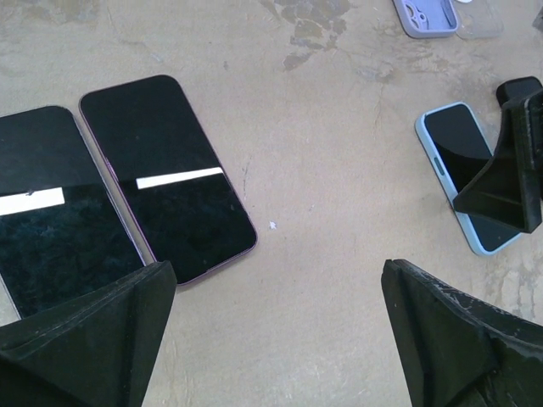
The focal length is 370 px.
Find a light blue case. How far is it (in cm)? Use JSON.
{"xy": [439, 169], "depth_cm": 35.0}
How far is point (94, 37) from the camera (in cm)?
26.2
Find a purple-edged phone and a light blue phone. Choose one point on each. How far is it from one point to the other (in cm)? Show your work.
Purple-edged phone: at (187, 209), depth ~ 25.0 cm
Light blue phone: at (450, 131), depth ~ 36.2 cm
Offset across the image ~ 24.0 cm
Depth offset = 36.2 - 25.0 = 11.2 cm
Distance = sqrt(offset across the image**2 + depth offset**2) = sqrt(24.0**2 + 11.2**2) = 26.5 cm
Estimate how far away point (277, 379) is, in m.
0.256
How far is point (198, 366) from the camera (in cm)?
23.8
